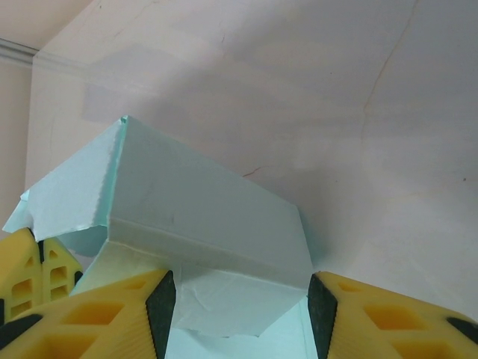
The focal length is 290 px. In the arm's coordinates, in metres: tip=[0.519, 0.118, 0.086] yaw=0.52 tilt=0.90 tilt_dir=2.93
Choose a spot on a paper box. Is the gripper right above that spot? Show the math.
Paper box: pixel (201, 217)
Going straight down, the gripper lands at: (336, 257)
Gap right in the picture ≈ -0.015 m
Gap up in the picture ≈ 0.021 m
Picture right, in the arm's axes = (cos(yaw), sin(yaw)) = (cos(0.52), sin(0.52)) = (0.868, 0.497)
Picture up, in the arm's axes = (-sin(yaw), cos(yaw)) = (-0.497, 0.868)
Move = gap right × picture right + gap up × picture up = -0.015 × (0.868, 0.497) + 0.021 × (-0.497, 0.868) = (-0.023, 0.011) m
Target = tip + move = (0.519, 0.118) + (-0.023, 0.011) = (0.496, 0.129) m
Distance to move = √((-0.023)² + 0.011²) = 0.025 m
Lined up (within 0.02 m)? 0.025 ≥ 0.02, so no
